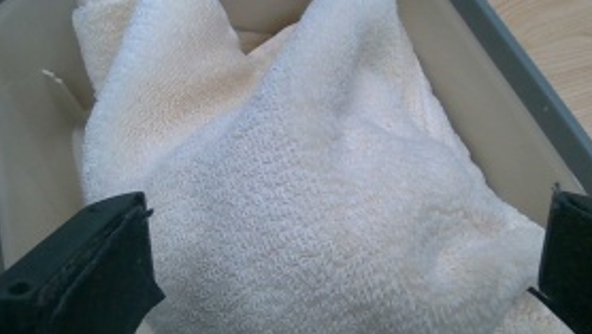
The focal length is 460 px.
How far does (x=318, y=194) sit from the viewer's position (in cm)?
10.7

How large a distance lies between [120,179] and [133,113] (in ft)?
0.09

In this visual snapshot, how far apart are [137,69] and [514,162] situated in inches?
5.82

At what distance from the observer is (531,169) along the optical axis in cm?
17.7

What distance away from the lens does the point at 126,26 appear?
0.578 feet

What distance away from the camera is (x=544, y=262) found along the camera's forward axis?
0.09m

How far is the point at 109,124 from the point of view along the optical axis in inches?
5.78

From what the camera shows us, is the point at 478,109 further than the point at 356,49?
Yes

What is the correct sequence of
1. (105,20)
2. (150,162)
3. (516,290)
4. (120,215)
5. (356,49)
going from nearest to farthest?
(120,215) → (516,290) → (150,162) → (356,49) → (105,20)

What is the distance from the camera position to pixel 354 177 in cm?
11.4

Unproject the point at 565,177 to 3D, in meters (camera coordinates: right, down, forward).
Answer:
(0.096, 0.004, 0.163)

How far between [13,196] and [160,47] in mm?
72

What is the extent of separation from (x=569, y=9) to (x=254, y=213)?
0.31 m

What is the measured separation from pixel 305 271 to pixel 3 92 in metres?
0.15

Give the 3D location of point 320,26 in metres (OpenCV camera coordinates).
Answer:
(0.008, -0.045, 0.149)

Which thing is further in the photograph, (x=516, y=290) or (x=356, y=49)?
(x=356, y=49)

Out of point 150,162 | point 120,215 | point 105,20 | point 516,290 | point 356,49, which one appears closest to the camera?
point 120,215

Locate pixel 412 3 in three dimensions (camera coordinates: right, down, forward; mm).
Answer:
(54, -77, 219)

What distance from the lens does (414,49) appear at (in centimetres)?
22.8

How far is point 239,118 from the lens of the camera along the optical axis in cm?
12.4

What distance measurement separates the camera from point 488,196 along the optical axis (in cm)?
13.4
